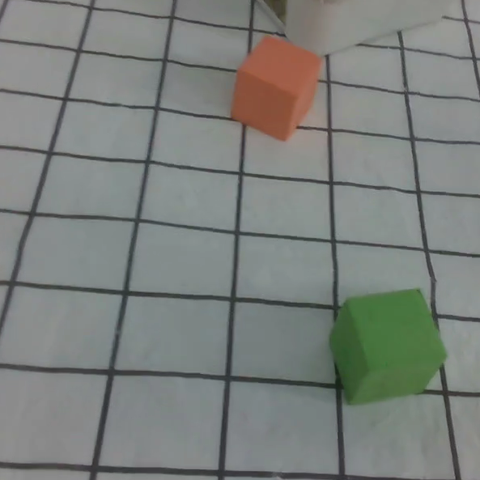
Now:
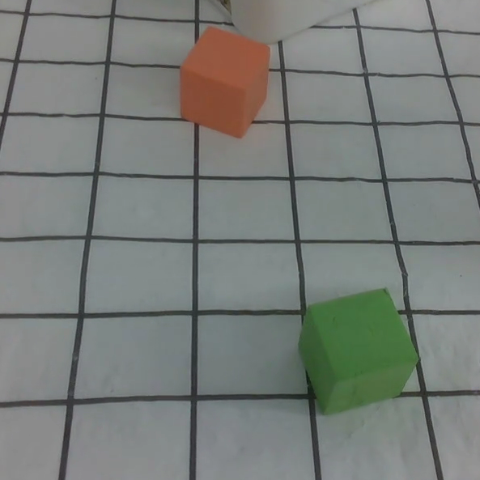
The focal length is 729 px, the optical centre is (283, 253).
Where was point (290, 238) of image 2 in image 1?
[327, 238]
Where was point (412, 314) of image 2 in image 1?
[438, 318]
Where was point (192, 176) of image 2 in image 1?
[237, 173]
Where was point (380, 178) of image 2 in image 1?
[414, 190]
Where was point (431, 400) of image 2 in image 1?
[452, 399]
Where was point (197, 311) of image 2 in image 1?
[235, 298]
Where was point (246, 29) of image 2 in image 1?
[298, 41]
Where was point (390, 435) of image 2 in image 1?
[412, 430]
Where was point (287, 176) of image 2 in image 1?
[327, 181]
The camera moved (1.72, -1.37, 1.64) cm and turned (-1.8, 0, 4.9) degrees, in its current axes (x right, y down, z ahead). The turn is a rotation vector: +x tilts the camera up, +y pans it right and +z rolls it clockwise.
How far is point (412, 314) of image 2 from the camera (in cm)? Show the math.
Same point in image 1: (438, 318)
Lens distortion: small
Corrected for the turn = (438, 318) rotated by (1.8, 0, -4.9) degrees = (442, 282)
Shift in y = 282 - 314 = -32 px
Pixels from centre = 282 - 253 = 29 px
Depth = (focal length × move down - pixels from centre × move ahead) / shift = (729 × (-1.37) - 29 × 1.64) / (-32) = (-998.73 - 47.56) / (-32) = -1046.29 / (-32) = 32.7 cm
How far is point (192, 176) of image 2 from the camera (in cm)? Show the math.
Same point in image 1: (237, 173)
Lens distortion: small
Corrected for the turn = (237, 173) rotated by (1.8, 0, -4.9) degrees = (229, 154)
Shift in x = 229 - 192 = 37 px
Pixels from centre = 229 - 283 = -54 px
Depth = (focal length × move right - pixels from centre × move ahead) / shift = (729 × 1.72 - (-54) × 1.64) / 37 = (1253.88 - (-88.56)) / 37 = 1342.44 / 37 = 36.3 cm
